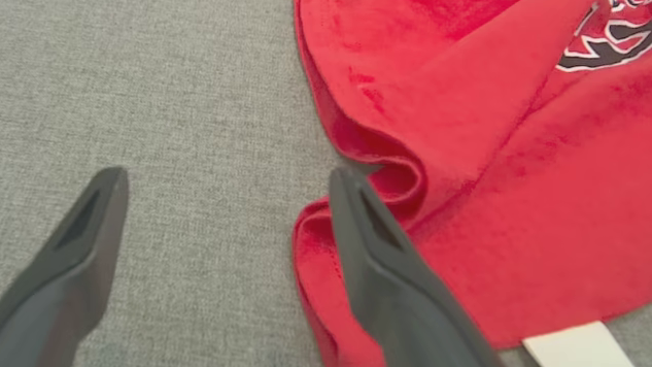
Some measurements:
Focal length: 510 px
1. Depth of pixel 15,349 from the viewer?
6.1 centimeters.
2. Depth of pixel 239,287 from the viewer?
15.7 centimeters.
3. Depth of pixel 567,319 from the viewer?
17.7 centimeters.
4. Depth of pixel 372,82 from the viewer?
21.4 centimeters.
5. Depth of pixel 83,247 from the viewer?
7.6 centimeters.
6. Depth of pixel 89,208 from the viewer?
8.6 centimeters.
